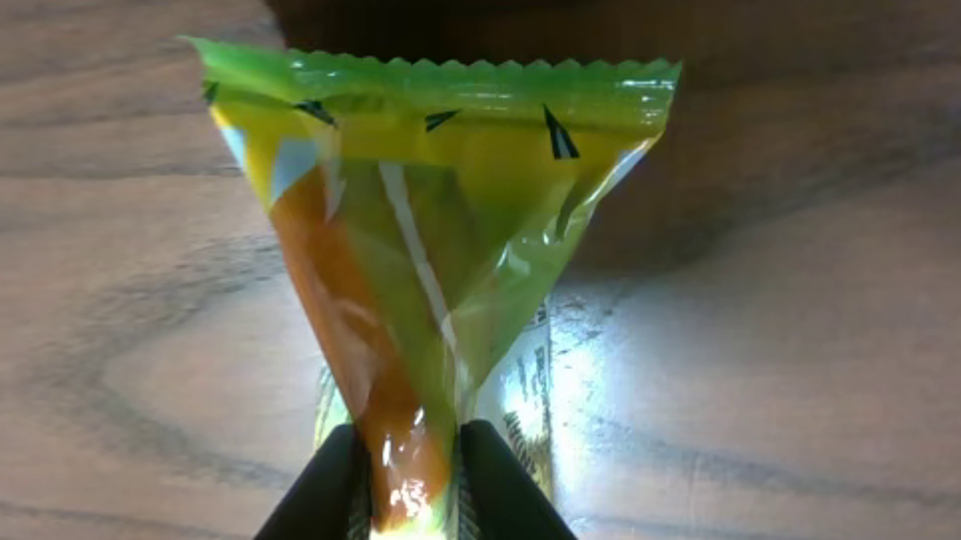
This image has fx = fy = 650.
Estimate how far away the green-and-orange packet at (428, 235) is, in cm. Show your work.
Actual span ≈ 5.8 cm
Endpoints: (415, 524), (437, 64)
Span in pixels = √((437 − 415)² + (524 − 64)²) = 461 px
Depth = focal length × actual span ÷ span in pixels = 650 × 5.8 ÷ 461 = 8.2 cm
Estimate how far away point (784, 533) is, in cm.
11.6
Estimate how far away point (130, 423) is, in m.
0.138
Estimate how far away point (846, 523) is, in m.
0.112
